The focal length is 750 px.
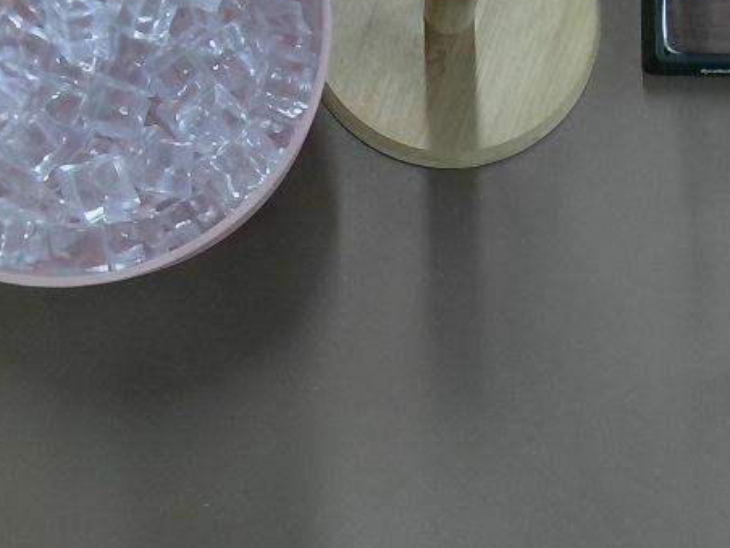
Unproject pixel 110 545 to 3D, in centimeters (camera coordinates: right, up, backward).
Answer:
(-12.2, -13.1, -35.6)

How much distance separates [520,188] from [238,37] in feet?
0.51

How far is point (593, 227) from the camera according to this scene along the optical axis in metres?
0.38

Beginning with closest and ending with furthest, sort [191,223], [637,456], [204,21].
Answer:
[191,223], [204,21], [637,456]

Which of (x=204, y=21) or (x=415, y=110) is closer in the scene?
(x=204, y=21)

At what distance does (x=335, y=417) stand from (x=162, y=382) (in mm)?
86

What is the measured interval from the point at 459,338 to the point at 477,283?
0.095 feet

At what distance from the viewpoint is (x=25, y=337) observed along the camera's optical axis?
0.37m

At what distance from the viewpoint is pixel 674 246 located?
0.37m

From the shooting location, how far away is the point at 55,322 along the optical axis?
37.0cm

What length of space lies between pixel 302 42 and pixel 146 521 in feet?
0.76

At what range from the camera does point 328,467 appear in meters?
0.36

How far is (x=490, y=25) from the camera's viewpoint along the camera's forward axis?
37.8 cm

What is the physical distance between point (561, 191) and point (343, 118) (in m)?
0.12

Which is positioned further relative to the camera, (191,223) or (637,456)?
(637,456)

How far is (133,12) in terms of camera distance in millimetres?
332

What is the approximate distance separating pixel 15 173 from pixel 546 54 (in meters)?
0.25

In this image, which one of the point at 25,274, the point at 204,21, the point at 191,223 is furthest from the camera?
the point at 204,21

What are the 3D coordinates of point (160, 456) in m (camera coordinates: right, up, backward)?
(-0.099, -0.089, -0.361)

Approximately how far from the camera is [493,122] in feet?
1.22

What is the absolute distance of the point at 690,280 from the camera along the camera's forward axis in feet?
1.22

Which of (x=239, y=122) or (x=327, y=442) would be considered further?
(x=327, y=442)

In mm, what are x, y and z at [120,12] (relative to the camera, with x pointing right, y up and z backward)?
(-106, 113, -332)
